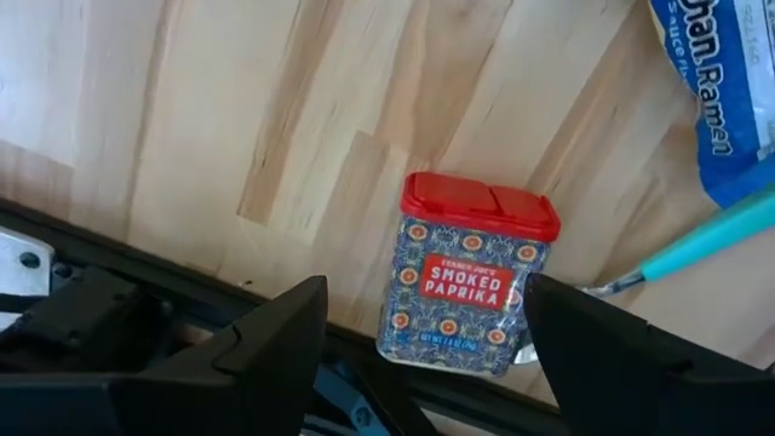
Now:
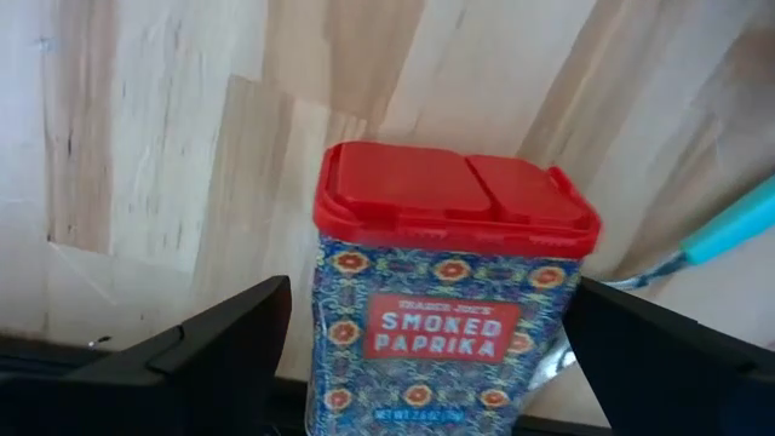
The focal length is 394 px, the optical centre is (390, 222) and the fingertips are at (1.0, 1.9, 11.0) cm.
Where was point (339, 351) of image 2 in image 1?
[405, 288]
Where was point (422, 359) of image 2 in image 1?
[452, 301]
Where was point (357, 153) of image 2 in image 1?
[425, 177]
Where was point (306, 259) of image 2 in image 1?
[382, 244]
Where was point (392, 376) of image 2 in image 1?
[434, 310]
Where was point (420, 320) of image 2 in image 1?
[453, 274]
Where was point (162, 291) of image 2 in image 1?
[290, 254]
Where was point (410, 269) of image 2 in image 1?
[449, 240]
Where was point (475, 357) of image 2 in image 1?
[484, 304]
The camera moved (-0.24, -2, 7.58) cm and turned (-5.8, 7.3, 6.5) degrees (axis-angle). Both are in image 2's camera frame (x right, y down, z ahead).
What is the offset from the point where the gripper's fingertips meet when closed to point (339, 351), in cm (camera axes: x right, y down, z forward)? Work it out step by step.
In image 1: (405, 288)
Lens distortion: small
Without the rotation = (405, 288) rotated by (5.8, -7.3, -6.5) degrees = (360, 248)
Shift in y = 248 - 351 = -103 px
Pixels from centre = 248 - 222 = 26 px
Depth = (focal length * move down - pixels from centre * move ahead) / shift = (394 * (-2) - 26 * 7.58) / (-103) = (-788 - 197.08) / (-103) = -985.08 / (-103) = 9.6 cm
Right of the camera = (x - centre x) * depth / focal length = (339 - 390) * 9.6 / 394 = -1.2 cm
Down from the camera = (y - centre y) * depth / focal length = (351 - 222) * 9.6 / 394 = 3.1 cm
From the fingertips = (right, down, depth) - fingertips = (-1.2, 3.1, 9.6) - (1.0, 1.9, 11.0) = (-2.2, 1.2, -1.4) cm
Between the fingers? maybe
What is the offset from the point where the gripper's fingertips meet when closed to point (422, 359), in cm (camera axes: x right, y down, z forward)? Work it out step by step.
In image 1: (452, 301)
Lens distortion: small
Without the rotation = (452, 301) rotated by (5.8, -7.3, -6.5) degrees = (407, 255)
Shift in y = 255 - 359 = -104 px
Pixels from centre = 255 - 222 = 33 px
Depth = (focal length * move down - pixels from centre * move ahead) / shift = (394 * (-2) - 33 * 7.58) / (-104) = (-788 - 250.14) / (-104) = -1038.14 / (-104) = 10.0 cm
Right of the camera = (x - centre x) * depth / focal length = (422 - 390) * 10.0 / 394 = 0.8 cm
Down from the camera = (y - centre y) * depth / focal length = (359 - 222) * 10.0 / 394 = 3.5 cm
From the fingertips = (right, down, depth) - fingertips = (0.8, 3.5, 10.0) - (1.0, 1.9, 11.0) = (-0.2, 1.6, -1.0) cm
Between the fingers? maybe
